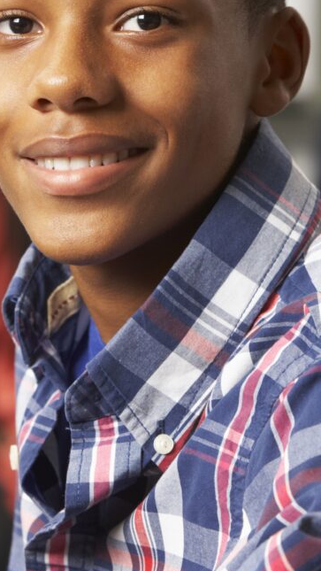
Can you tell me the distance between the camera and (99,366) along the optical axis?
158cm

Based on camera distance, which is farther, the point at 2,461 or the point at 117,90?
the point at 2,461

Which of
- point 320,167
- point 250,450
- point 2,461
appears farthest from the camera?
point 320,167

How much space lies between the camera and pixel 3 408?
4.01 meters

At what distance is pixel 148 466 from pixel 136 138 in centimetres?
21

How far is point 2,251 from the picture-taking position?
172 inches

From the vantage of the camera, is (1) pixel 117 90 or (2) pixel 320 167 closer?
(1) pixel 117 90

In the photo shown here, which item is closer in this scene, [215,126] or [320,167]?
[215,126]

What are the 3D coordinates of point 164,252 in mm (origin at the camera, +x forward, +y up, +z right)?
(1655, 22, 2)

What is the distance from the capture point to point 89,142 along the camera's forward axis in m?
1.54

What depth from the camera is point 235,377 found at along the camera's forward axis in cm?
150

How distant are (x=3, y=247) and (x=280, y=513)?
3079mm

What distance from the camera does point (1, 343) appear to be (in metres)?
4.12

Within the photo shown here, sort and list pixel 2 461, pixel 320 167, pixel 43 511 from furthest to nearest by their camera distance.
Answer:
1. pixel 320 167
2. pixel 2 461
3. pixel 43 511

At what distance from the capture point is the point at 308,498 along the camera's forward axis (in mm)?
1263

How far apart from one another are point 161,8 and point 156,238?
192 millimetres

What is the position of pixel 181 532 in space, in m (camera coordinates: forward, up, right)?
(1.50, -0.15, 0.01)

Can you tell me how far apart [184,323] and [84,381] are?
0.25 feet

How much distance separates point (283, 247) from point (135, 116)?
140 millimetres

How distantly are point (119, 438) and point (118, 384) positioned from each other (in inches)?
1.4

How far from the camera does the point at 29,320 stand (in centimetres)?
186

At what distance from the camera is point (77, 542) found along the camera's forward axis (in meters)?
1.63

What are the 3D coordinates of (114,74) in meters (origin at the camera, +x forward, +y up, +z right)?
(1.50, 0.13, -0.03)
